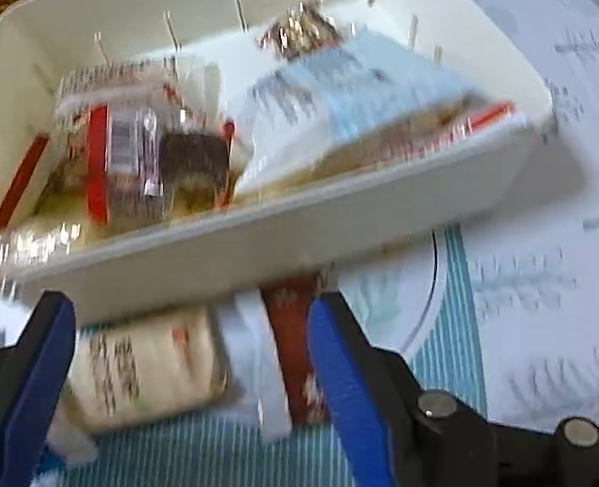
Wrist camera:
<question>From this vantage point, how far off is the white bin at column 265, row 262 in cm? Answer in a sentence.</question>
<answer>The white bin at column 265, row 262 appears at a camera distance of 27.1 cm.</answer>
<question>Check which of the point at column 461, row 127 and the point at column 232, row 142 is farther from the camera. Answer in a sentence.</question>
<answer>Out of the point at column 461, row 127 and the point at column 232, row 142, the one further from the camera is the point at column 232, row 142.</answer>
